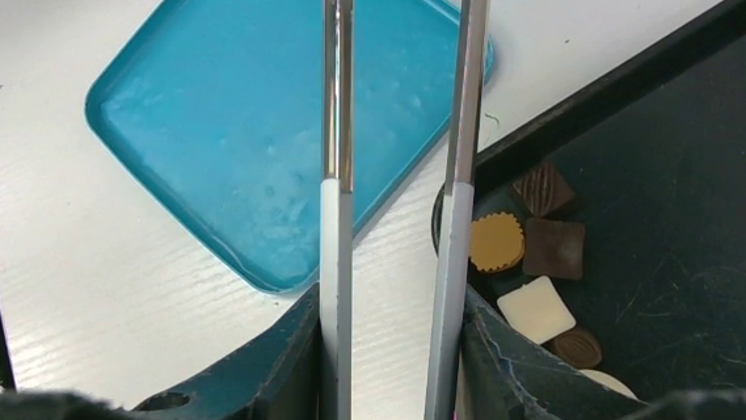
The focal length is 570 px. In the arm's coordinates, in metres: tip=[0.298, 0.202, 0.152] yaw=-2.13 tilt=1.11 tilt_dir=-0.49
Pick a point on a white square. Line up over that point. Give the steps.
White square: pixel (532, 306)
Where the gripper would land: (390, 292)
Gap right in the image ≈ 0.048 m
Gap up in the image ≈ 0.006 m (measured in the arm's xy plane; from this camera angle, the point appears below the landing spot)
Image right, in the arm's axes = (cos(yaw), sin(yaw)) = (cos(-2.13), sin(-2.13)) = (-0.531, -0.848)
Image up, in the arm's axes = (-sin(yaw), cos(yaw)) = (0.848, -0.531)
Move = gap right × image right + gap up × image up = 0.048 × (-0.531, -0.848) + 0.006 × (0.848, -0.531) = (-0.020, -0.044) m
New position = tip + move = (0.298, 0.202) + (-0.020, -0.044) = (0.278, 0.158) m
Length of the move = √((-0.020)² + (-0.044)²) = 0.048 m
Lined up before the move (within 0.02 m)? 0.048 ≥ 0.02, so no
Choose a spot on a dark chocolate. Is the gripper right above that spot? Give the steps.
Dark chocolate: pixel (552, 236)
Where the gripper would land: (390, 292)
Gap right in the image ≈ 0.059 m
Gap up in the image ≈ 0.038 m
Image right, in the arm's axes = (cos(yaw), sin(yaw)) = (cos(-2.13), sin(-2.13)) = (-0.531, -0.848)
Image up, in the arm's axes = (-sin(yaw), cos(yaw)) = (0.848, -0.531)
Move = gap right × image right + gap up × image up = 0.059 × (-0.531, -0.848) + 0.038 × (0.848, -0.531) = (0.001, -0.070) m
New position = tip + move = (0.298, 0.202) + (0.001, -0.070) = (0.299, 0.132) m
Length of the move = √(0.001² + (-0.070)²) = 0.070 m
Lined up (within 0.02 m)? 0.070 ≥ 0.02, so no
